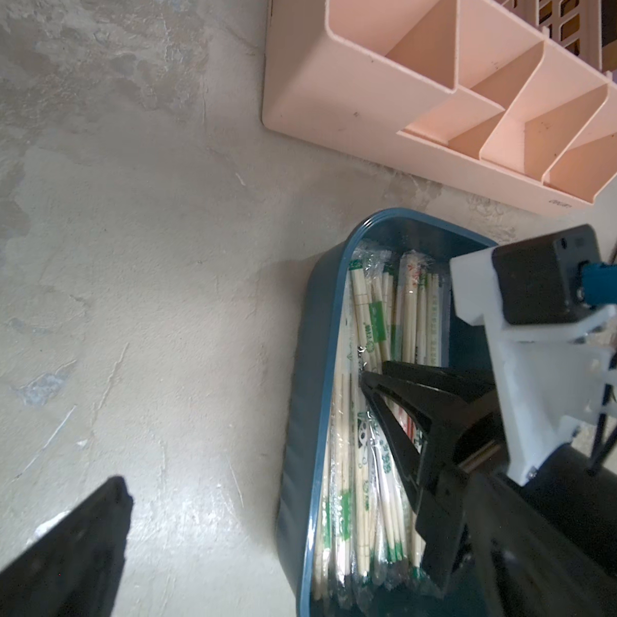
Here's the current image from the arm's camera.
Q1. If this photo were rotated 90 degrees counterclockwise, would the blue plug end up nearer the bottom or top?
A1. top

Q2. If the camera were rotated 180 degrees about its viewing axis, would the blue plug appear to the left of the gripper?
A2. yes

